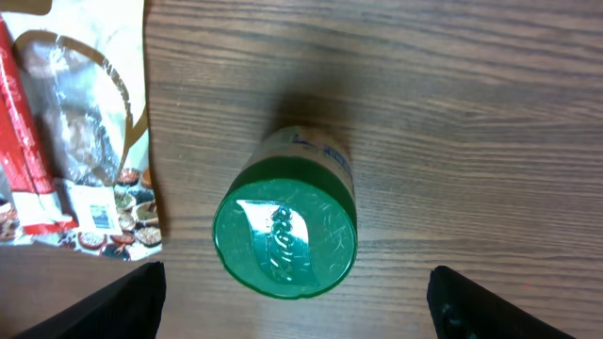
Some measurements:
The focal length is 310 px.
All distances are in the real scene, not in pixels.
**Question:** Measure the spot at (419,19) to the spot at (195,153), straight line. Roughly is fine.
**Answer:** approx 165 mm

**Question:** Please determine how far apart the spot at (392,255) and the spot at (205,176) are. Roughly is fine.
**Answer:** Somewhere around 151 mm.

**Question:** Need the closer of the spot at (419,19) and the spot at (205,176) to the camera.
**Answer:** I'd say the spot at (419,19).

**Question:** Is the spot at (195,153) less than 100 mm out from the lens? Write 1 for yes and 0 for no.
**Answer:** 0

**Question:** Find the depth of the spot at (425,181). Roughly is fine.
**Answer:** Roughly 205 mm from the viewpoint.

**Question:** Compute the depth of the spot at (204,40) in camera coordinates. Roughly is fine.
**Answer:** Depth: 186 mm.

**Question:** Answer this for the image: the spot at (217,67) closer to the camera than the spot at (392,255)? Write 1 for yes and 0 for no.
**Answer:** 1

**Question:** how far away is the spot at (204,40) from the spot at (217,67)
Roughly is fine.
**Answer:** Looks like 17 mm.

